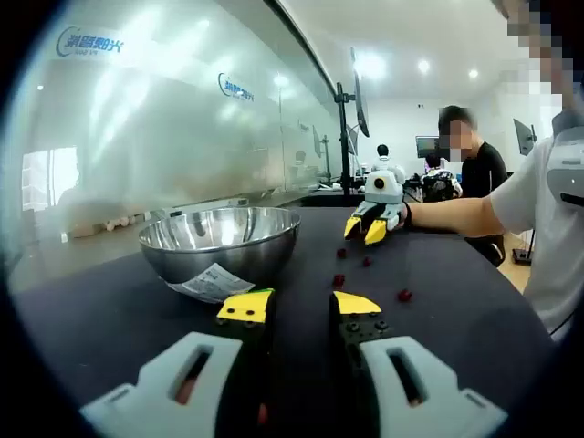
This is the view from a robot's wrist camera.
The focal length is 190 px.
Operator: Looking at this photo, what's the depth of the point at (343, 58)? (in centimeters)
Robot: 191.4 centimeters.
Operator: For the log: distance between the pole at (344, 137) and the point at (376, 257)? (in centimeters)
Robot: 92.0 centimeters.
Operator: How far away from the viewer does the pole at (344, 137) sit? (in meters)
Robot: 1.055 meters.
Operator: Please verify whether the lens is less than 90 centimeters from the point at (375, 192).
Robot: Yes.
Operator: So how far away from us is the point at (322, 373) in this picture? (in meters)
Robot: 0.102 meters.
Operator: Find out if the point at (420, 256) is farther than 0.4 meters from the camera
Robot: No.
